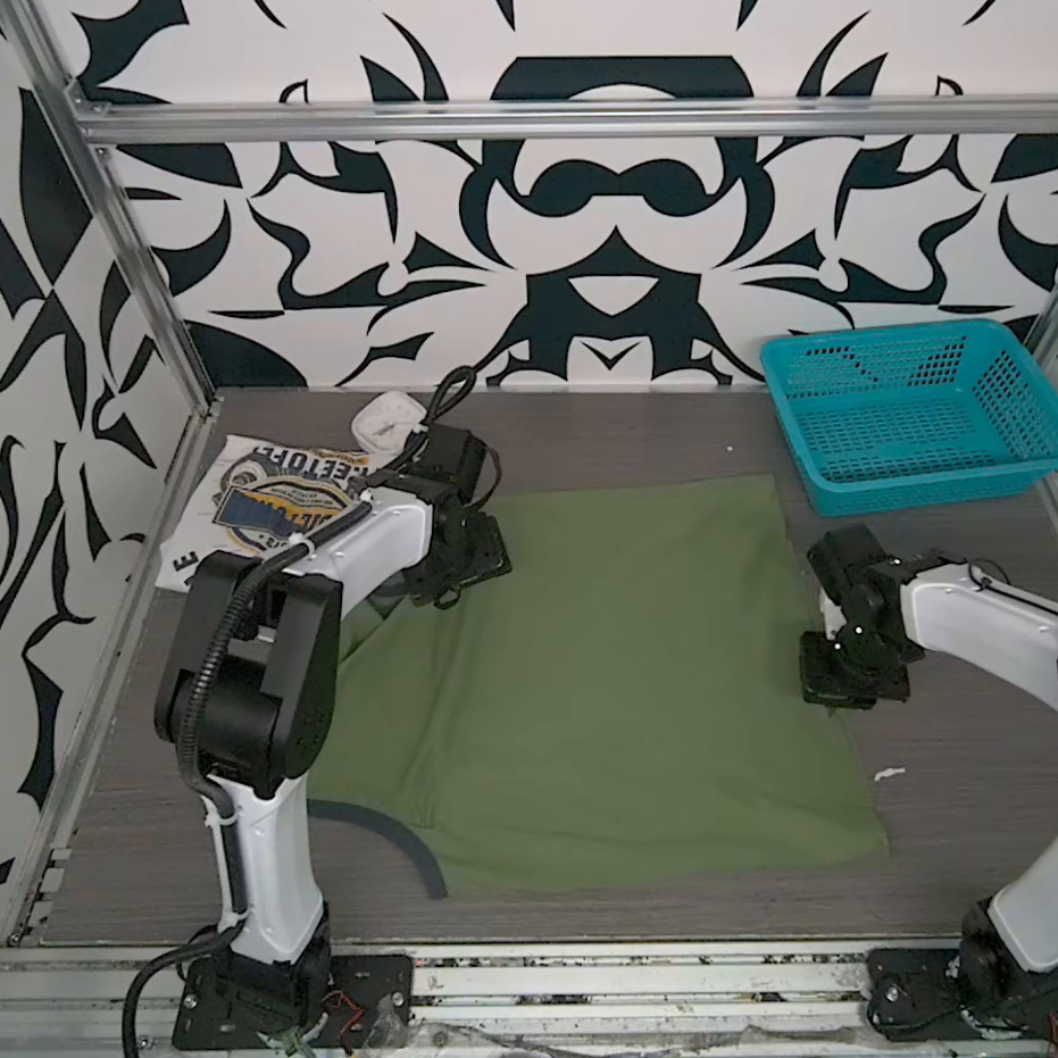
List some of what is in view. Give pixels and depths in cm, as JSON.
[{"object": "green tank top", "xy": [642, 691], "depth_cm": 94.5}, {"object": "teal plastic basket", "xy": [944, 411], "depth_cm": 121.7}, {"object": "aluminium cage frame", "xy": [107, 126], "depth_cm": 95.3}]
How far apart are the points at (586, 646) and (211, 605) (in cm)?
50.7
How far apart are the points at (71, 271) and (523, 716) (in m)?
0.705
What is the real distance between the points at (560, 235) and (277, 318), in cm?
40.5
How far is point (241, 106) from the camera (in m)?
0.955
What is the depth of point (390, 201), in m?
1.059
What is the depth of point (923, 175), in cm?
102.7
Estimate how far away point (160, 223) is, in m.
1.066
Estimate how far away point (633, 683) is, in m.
0.942
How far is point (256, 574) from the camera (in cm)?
56.1
